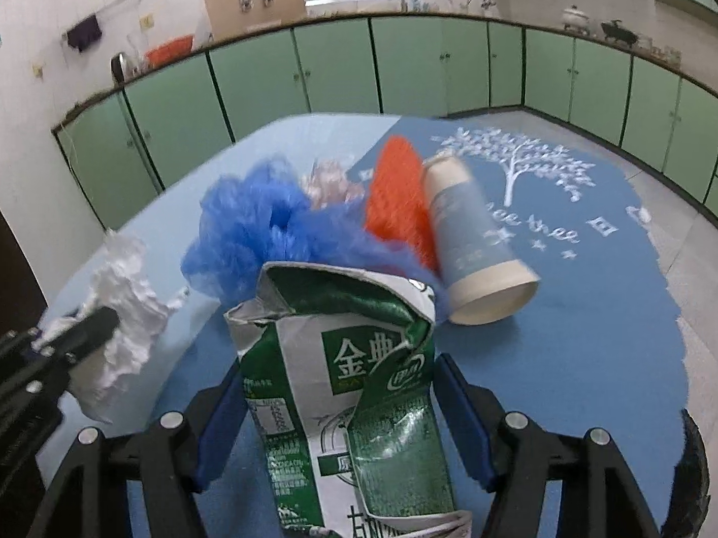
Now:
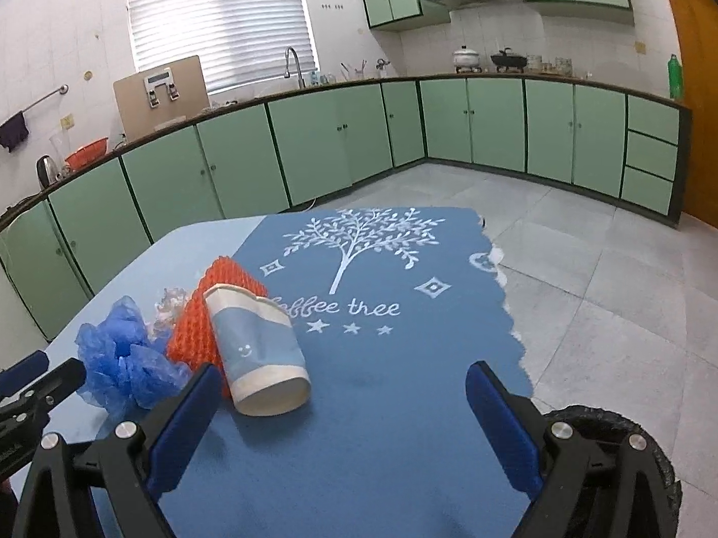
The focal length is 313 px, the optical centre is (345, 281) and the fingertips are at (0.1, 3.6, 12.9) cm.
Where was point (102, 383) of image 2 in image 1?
[239, 262]
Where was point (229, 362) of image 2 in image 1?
[466, 248]
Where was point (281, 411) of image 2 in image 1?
[482, 321]
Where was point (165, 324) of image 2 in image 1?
[315, 201]
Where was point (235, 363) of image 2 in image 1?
[477, 250]
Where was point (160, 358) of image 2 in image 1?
[348, 232]
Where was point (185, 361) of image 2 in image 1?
[395, 240]
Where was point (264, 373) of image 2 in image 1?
[513, 268]
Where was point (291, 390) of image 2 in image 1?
[509, 297]
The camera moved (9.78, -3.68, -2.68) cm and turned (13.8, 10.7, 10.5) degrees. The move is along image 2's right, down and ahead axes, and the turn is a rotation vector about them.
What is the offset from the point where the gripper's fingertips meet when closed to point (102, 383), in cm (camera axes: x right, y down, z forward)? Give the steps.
In image 1: (239, 262)
Lens distortion: too large to triangulate
Estimated depth ~ 16.7 cm
Right of the camera ~ -17.7 cm
Down from the camera ~ 7.5 cm
Offset = (right, down, depth) - fingertips = (-17.7, 7.5, 16.7) - (0.1, 3.6, 12.9) = (-17.8, 3.9, 3.8) cm
Between the fingers? no
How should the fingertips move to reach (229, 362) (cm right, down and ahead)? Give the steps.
In image 1: (466, 248)
Lens distortion: too large to triangulate
Estimated depth ~ 17.3 cm
Right of the camera ~ -6.9 cm
Down from the camera ~ 4.8 cm
Offset = (right, down, depth) - fingertips = (-6.9, 4.8, 17.3) - (0.1, 3.6, 12.9) = (-7.0, 1.2, 4.4) cm
Between the fingers? no
